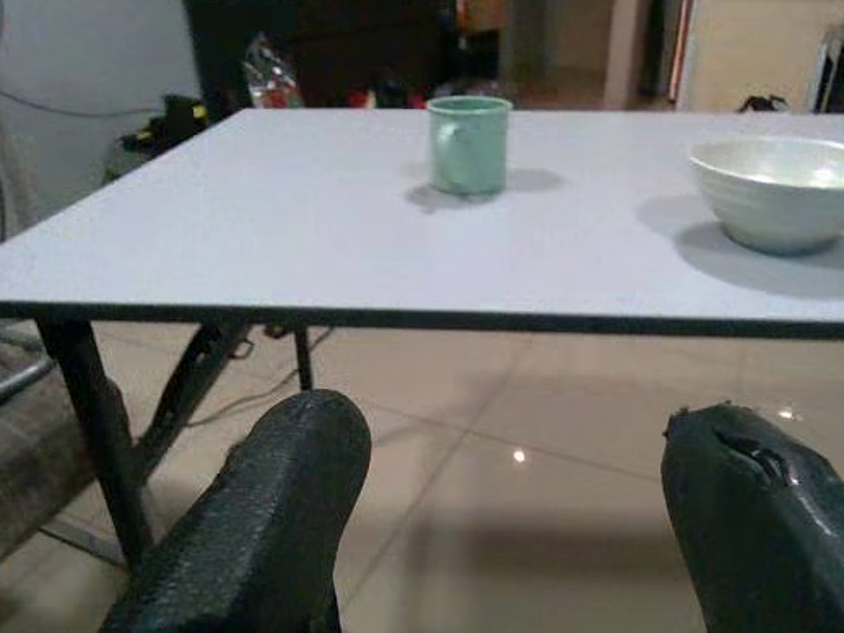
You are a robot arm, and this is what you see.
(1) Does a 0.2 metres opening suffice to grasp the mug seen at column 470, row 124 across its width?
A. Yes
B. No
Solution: A
